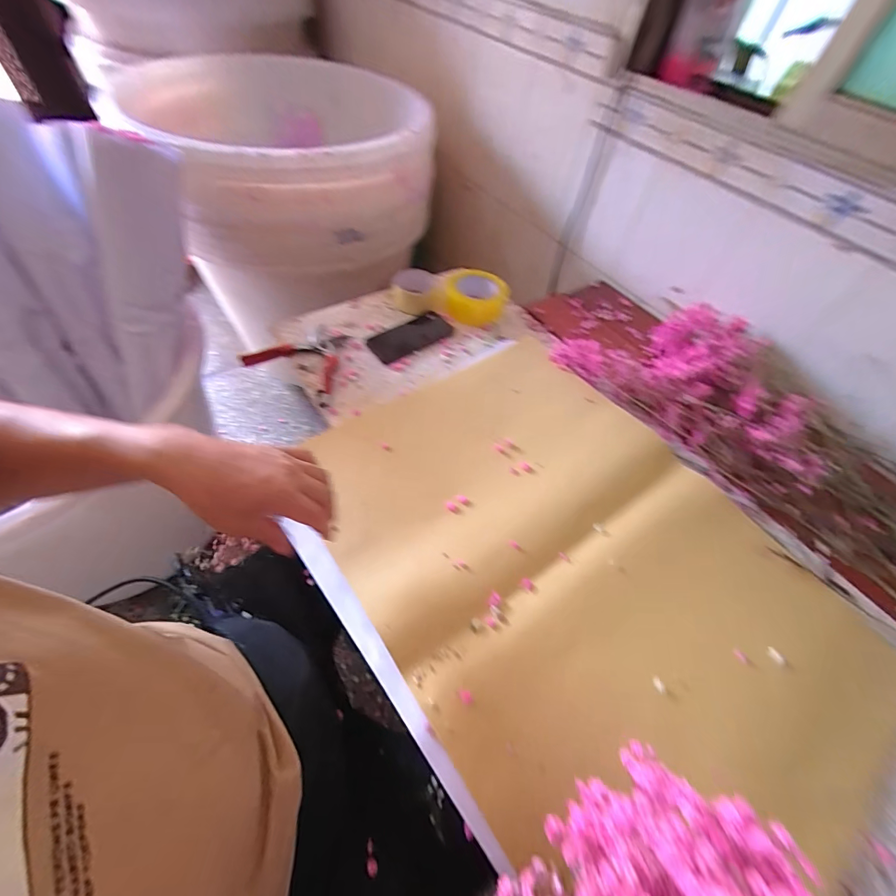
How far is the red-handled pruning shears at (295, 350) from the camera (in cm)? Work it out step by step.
Opposite edges: (240, 356), (332, 387)
Actual size across the line of sight ≈ 16.5 cm
Apparent size = √((332 − 240)² + (387 − 356)²) = 97 px
Focal length ≈ 390 px
Depth = focal length × actual size ÷ apparent size = 390 × 16.5 ÷ 97 = 66.3 cm
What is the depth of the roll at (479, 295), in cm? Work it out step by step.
Opposite edges: (440, 297), (510, 297)
Actual size across the line of sight ≈ 13.9 cm
Apparent size = 510 − 440 = 70 px
Depth = focal length × actual size ÷ apparent size = 390 × 13.9 ÷ 70 = 77.4 cm
